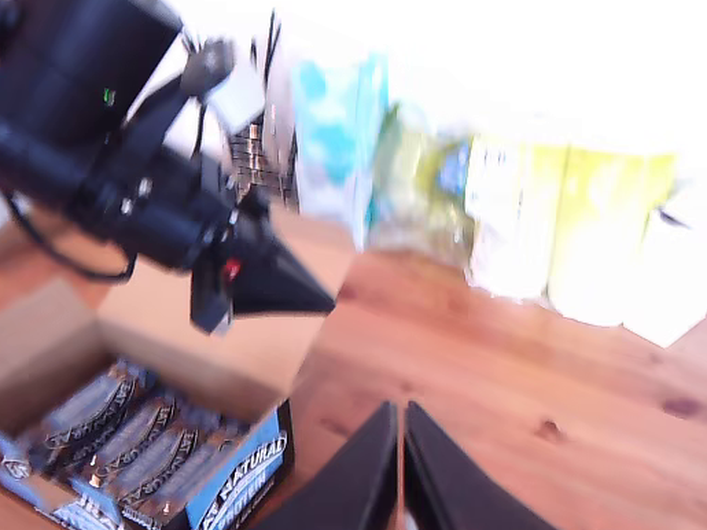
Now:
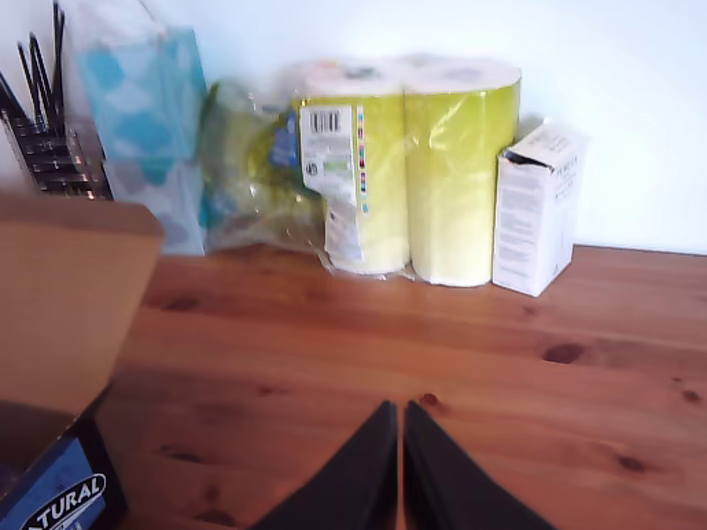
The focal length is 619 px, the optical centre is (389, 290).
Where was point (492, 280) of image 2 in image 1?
[623, 323]
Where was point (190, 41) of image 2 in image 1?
[383, 66]
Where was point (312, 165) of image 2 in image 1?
[474, 194]
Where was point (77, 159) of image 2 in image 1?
[270, 151]
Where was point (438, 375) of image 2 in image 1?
[559, 404]
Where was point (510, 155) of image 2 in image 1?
[660, 214]
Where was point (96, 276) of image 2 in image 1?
hidden
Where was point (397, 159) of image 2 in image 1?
[552, 201]
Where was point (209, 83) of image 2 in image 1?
[391, 100]
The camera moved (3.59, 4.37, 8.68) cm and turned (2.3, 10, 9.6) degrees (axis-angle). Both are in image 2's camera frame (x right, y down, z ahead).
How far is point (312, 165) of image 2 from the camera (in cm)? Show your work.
In image 1: (474, 194)
Lens distortion: small
Corrected for the turn = (474, 194) rotated by (-2.3, -10, -9.6) degrees = (351, 216)
Disparity in y = 216 - 165 = 51 px
Pixels from centre = 216 - 290 = -74 px
Depth = (focal length * move down - pixels from centre * move ahead) / disparity = (619 * 4.37 - (-74) * 8.68) / 51 = (2705.03 - (-642.32)) / 51 = 3347.35 / 51 = 65.6 cm
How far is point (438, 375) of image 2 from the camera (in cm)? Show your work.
In image 1: (559, 404)
Lens distortion: small
Corrected for the turn = (559, 404) rotated by (-2.3, -10, -9.6) degrees = (466, 405)
Disparity in y = 405 - 375 = 30 px
Pixels from centre = 405 - 290 = 115 px
Depth = (focal length * move down - pixels from centre * move ahead) / disparity = (619 * 4.37 - 115 * 8.68) / 30 = (2705.03 - 998.2) / 30 = 1706.83 / 30 = 56.9 cm
